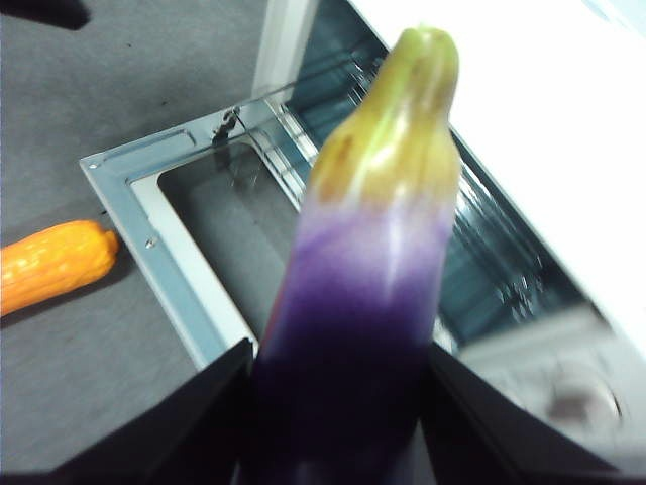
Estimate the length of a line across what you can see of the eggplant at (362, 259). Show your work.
Real size ≈ 3.3 cm
Endpoints: (293, 247), (442, 274)
Size in pixels = √((442 − 293)² + (274 − 247)²) = 151 px
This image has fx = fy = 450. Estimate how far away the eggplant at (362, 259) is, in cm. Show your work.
Depth = focal length × real size ÷ size in pixels = 450 × 3.3 ÷ 151 = 9.8 cm
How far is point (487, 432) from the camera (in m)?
0.074
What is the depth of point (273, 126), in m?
0.431
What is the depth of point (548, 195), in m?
0.243
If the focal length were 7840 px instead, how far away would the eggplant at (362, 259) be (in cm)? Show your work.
Depth = focal length × real size ÷ size in pixels = 7840 × 3.3 ÷ 151 = 171.3 cm
